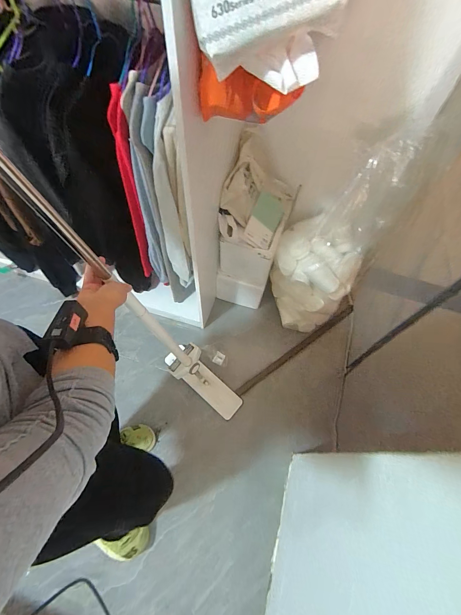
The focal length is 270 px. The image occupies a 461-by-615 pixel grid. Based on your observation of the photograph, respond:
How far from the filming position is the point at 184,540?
3.200 feet

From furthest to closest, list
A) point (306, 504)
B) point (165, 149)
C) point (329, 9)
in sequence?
point (306, 504) → point (165, 149) → point (329, 9)

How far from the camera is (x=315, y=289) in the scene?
1.21m

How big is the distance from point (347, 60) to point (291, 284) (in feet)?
2.56

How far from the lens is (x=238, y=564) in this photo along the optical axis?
937 millimetres

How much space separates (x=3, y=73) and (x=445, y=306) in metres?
2.02

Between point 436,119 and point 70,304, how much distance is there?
93.5 centimetres

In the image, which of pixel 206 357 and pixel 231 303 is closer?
pixel 206 357

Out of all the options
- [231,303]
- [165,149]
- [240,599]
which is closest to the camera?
[165,149]

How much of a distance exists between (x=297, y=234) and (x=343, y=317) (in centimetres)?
56.3

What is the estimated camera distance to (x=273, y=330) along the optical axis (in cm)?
137.3

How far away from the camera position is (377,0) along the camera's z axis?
77.3cm

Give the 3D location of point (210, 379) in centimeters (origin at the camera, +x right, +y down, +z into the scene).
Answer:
(-8.9, 32.2, 122.3)

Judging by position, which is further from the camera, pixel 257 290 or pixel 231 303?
pixel 231 303

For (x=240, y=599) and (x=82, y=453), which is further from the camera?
(x=240, y=599)

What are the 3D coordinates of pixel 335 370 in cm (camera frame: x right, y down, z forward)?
(50.8, 30.2, 131.8)

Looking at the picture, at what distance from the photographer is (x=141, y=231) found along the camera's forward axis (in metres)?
0.94

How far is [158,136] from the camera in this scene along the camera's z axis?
2.181ft

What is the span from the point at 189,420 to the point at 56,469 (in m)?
1.02

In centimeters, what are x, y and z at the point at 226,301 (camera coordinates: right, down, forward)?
(-2.1, -3.0, 144.8)

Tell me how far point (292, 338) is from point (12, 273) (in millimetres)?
1487

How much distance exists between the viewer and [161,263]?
3.466 ft

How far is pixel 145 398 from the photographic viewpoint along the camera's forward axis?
121.3 centimetres
